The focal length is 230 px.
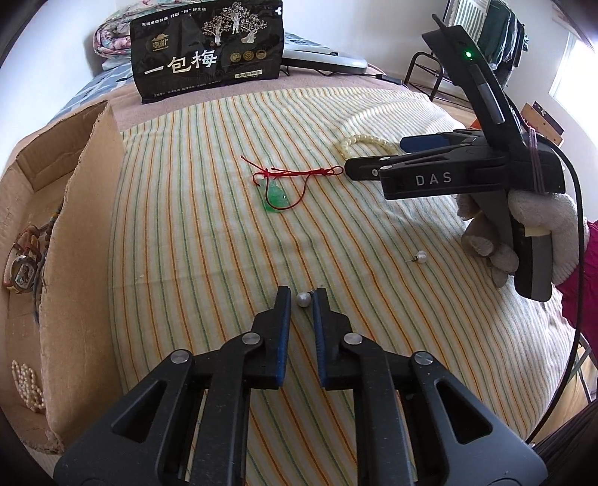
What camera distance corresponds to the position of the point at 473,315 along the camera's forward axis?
0.127 m

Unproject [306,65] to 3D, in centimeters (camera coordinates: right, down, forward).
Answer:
(1.2, -31.2, 34.0)

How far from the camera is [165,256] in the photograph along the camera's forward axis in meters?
0.125

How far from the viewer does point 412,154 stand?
0.132 m

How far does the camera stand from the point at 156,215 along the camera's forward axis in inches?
5.49

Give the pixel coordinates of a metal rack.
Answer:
(438,69)

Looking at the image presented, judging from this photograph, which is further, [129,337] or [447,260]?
[447,260]

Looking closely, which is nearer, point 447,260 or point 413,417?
point 413,417

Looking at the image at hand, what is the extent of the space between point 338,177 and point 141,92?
0.326 m

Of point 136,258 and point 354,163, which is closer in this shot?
point 136,258

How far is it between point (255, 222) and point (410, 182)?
0.099 meters

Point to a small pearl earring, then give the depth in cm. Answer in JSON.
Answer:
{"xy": [302, 299], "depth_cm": 12.0}

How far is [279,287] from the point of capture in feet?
0.383

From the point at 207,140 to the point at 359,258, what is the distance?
0.170m

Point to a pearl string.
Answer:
[27,381]

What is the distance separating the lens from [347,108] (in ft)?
0.857

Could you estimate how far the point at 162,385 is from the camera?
4.8 centimetres

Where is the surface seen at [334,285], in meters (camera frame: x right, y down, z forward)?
(0.020, 0.029, 0.131)

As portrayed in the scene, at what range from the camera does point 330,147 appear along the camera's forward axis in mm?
203

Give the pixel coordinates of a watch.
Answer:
[22,270]

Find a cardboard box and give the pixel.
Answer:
[80,209]

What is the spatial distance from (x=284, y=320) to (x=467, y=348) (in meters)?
0.130

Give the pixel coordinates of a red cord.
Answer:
(275, 196)
